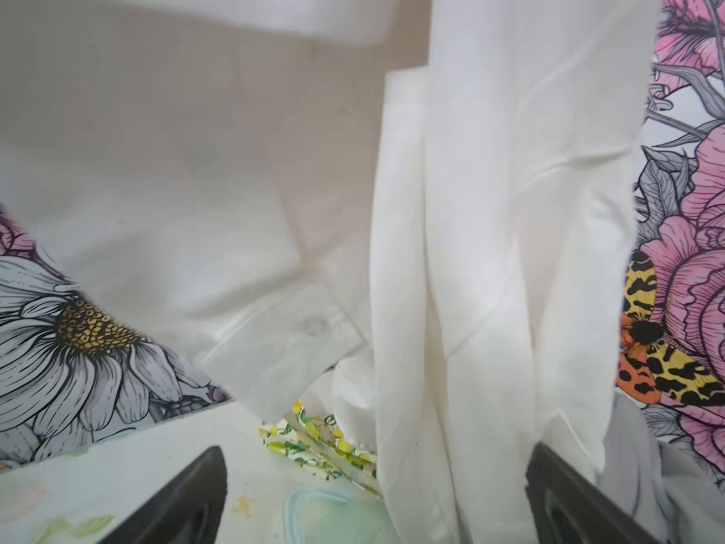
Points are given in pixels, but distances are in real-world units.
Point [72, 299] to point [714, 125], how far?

66.5 cm

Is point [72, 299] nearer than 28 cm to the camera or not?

No

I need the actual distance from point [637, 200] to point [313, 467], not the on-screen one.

45.5 cm

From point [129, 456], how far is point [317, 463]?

22.1 cm

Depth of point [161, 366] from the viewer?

42.9 cm

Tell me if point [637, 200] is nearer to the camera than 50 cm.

Yes

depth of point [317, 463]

33.8 cm

